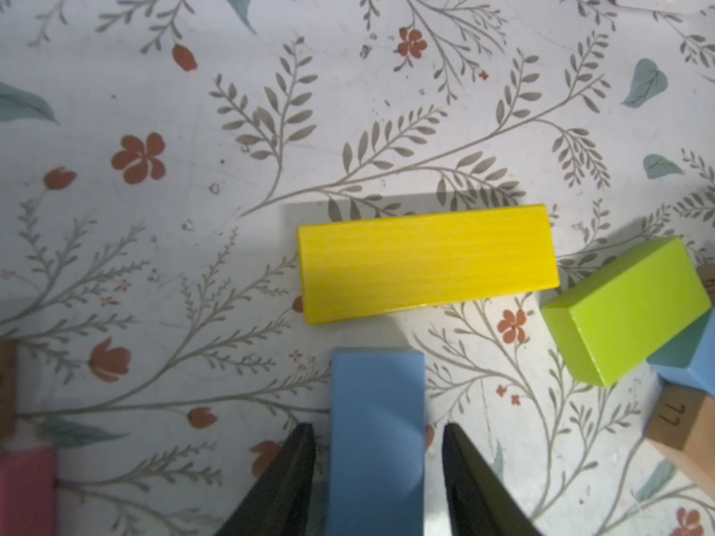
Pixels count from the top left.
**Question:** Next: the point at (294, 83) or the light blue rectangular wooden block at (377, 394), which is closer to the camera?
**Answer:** It looks like the light blue rectangular wooden block at (377, 394) is nearer.

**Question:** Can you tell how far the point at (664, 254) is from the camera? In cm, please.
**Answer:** Estimated at 11.0 cm.

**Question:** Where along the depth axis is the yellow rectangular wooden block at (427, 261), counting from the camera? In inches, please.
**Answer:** I'd estimate 3.9 in.

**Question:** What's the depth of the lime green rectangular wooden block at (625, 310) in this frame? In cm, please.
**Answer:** I'd say 10.5 cm.

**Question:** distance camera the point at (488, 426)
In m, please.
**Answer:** Somewhere near 0.108 m.

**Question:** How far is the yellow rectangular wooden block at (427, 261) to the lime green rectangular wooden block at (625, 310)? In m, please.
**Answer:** It comes to 0.078 m.

